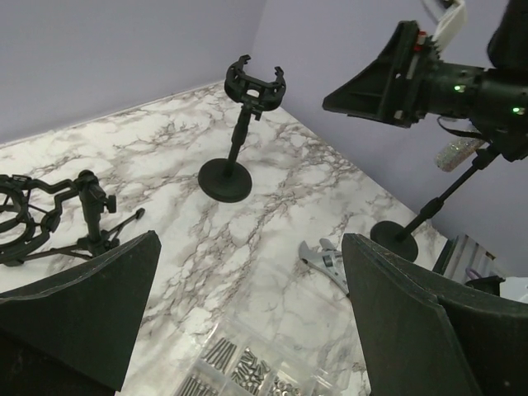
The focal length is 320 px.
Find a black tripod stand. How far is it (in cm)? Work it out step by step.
Pixel: (224, 179)
Opposite edges: (215, 199), (256, 79)
Apparent span = √((256 - 215)² + (199 - 79)²) = 127 px
Real span ≈ 23.0 cm
Depth = focal length × real span / apparent span = 320 × 23.0 / 127 = 58.0 cm
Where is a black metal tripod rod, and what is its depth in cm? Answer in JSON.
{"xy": [242, 124], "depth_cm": 54.5}
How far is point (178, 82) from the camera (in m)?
0.789
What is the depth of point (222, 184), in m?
0.635
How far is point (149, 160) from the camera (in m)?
0.634
